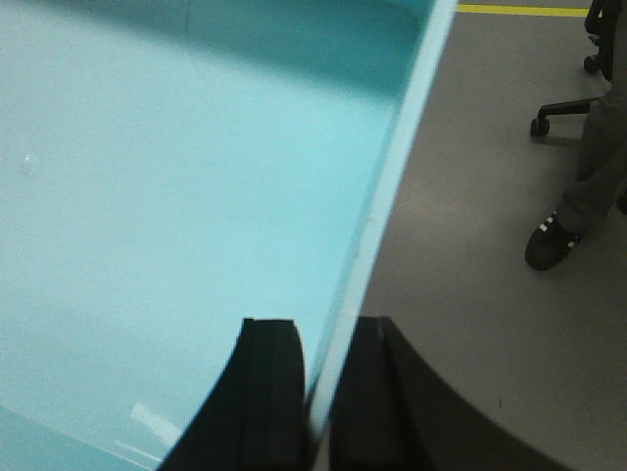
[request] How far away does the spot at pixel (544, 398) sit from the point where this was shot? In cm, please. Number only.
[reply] 114.7
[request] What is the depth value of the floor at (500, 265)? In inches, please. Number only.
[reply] 53.4
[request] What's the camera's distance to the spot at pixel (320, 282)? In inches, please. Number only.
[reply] 8.0
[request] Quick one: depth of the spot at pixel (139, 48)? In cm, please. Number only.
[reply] 21.6
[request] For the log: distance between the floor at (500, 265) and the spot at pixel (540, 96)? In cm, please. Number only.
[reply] 71.1
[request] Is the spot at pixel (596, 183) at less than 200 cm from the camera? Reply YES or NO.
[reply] YES.
